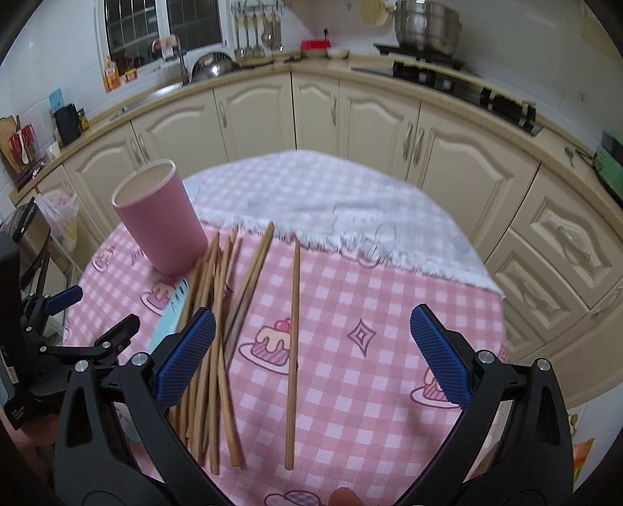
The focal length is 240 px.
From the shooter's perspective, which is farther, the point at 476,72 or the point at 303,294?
the point at 476,72

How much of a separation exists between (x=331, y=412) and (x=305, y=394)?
2.6 centimetres

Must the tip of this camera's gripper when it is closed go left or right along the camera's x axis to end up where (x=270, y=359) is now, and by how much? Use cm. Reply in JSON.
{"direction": "left", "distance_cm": 3.9}

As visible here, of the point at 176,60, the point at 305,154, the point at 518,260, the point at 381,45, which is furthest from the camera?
the point at 176,60

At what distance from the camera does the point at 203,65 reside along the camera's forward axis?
40.30 inches

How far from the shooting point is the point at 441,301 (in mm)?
215

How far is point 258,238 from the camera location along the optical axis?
0.285 meters

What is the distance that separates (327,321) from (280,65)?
1296 millimetres

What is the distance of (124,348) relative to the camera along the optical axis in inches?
5.02

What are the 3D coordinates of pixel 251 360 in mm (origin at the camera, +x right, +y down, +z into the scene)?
(-54, 105, 185)

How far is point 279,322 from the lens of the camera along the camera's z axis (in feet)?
0.693

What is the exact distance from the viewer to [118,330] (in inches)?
5.10

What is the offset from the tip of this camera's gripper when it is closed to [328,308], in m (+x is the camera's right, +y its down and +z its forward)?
(0.012, 0.028, 0.090)

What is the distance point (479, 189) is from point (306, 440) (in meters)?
0.724

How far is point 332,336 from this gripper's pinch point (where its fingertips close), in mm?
88

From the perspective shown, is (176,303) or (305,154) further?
(305,154)

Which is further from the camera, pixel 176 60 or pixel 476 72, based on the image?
pixel 176 60

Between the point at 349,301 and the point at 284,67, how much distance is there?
1.282 meters

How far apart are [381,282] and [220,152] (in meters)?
1.205

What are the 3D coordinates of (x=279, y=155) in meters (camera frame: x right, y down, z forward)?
(-0.063, -0.156, 0.423)

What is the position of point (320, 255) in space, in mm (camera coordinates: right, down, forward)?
(8, 18, 263)

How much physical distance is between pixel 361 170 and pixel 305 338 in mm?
277

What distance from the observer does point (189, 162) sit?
1092 millimetres

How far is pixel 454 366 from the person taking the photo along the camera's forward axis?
0.068m

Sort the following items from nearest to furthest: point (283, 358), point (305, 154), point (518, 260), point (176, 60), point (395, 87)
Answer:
point (283, 358)
point (305, 154)
point (518, 260)
point (395, 87)
point (176, 60)

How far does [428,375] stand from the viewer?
166mm

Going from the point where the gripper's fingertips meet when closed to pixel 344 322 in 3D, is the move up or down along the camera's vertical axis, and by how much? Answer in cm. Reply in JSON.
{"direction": "down", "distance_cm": 3.9}
